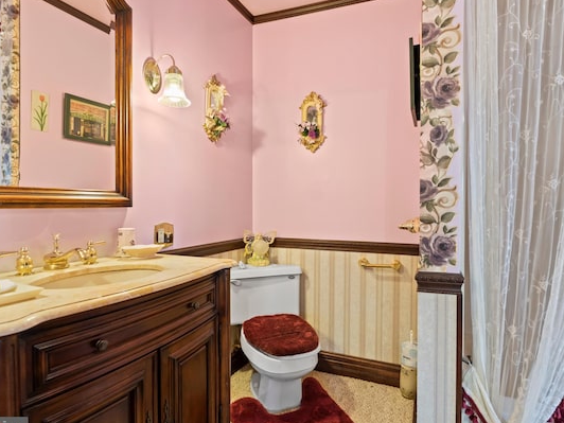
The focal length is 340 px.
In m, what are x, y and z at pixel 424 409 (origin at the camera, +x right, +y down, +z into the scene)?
(0.52, 0.72, 1.20)

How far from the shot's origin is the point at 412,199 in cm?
225

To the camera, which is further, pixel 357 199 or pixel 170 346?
pixel 357 199

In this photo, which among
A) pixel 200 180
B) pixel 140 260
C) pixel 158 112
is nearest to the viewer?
pixel 140 260

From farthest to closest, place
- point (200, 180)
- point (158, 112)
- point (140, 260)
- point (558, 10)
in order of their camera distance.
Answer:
1. point (200, 180)
2. point (158, 112)
3. point (140, 260)
4. point (558, 10)

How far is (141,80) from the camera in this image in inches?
69.7

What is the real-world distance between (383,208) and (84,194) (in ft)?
5.82

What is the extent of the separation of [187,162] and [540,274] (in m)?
1.83

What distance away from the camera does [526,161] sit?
1.12 meters

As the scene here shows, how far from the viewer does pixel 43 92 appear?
1.37m

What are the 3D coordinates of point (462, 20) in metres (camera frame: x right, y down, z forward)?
(0.62, -0.65, 1.14)

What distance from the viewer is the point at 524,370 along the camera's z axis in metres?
1.14

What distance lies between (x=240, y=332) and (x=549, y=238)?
6.41ft

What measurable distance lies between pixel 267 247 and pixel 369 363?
3.58 feet

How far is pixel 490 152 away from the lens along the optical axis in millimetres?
1167

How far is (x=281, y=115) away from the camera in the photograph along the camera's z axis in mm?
2648

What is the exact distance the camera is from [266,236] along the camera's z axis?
8.63 feet

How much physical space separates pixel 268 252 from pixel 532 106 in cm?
193

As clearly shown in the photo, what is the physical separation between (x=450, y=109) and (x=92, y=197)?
1480 millimetres

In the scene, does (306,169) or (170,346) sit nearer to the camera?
(170,346)

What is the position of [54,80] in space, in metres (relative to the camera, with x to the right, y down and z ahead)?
(-0.92, -0.53, 1.41)

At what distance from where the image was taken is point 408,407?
2.03 meters

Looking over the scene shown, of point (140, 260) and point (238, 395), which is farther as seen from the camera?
point (238, 395)
